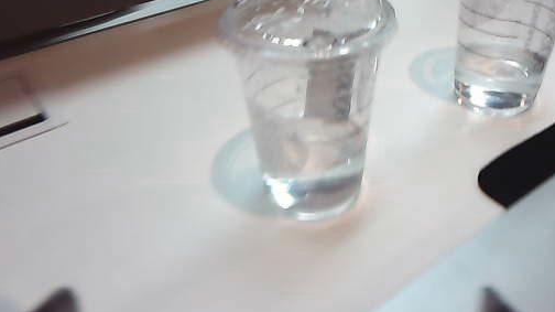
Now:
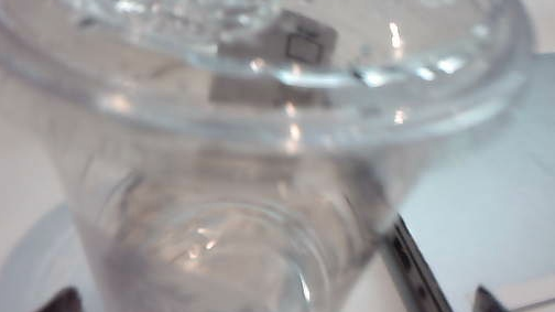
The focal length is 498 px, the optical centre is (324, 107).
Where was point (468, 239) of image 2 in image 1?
out of view
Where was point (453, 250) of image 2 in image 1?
out of view
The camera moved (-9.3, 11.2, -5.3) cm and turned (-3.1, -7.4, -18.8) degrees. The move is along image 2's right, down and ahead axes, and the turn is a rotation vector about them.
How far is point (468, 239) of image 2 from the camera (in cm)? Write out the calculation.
Same point in image 1: out of view, so can't triangulate
Depth ≈ 18.7 cm
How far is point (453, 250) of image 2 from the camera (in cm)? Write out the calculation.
Same point in image 1: out of view, so can't triangulate
Depth ≈ 18.2 cm
